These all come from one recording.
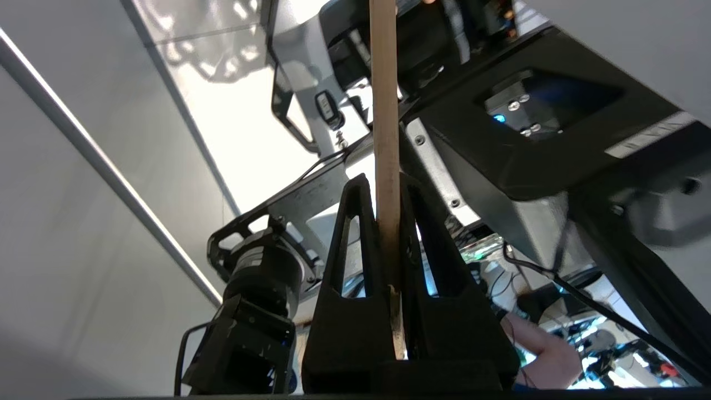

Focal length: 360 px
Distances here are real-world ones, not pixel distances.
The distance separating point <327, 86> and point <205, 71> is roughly 343 mm.
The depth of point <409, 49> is 694 mm.
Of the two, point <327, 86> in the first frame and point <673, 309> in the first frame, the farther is point <327, 86> in the first frame.
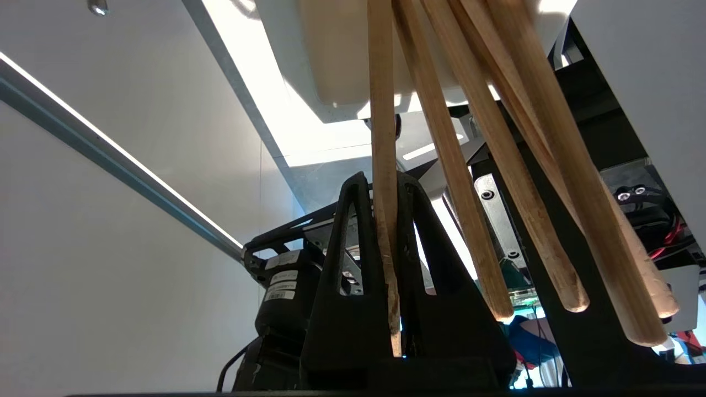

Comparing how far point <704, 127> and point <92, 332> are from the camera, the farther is point <92, 332>.
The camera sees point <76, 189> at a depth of 336 mm.
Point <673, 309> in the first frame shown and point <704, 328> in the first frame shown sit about 10 mm from each other.
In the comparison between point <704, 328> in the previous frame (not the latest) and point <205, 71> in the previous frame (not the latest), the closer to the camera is point <704, 328> in the previous frame (not the latest).
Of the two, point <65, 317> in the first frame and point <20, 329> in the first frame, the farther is point <65, 317> in the first frame.
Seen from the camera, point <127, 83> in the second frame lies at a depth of 444 mm.
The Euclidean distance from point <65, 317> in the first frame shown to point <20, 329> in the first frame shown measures 46 mm.
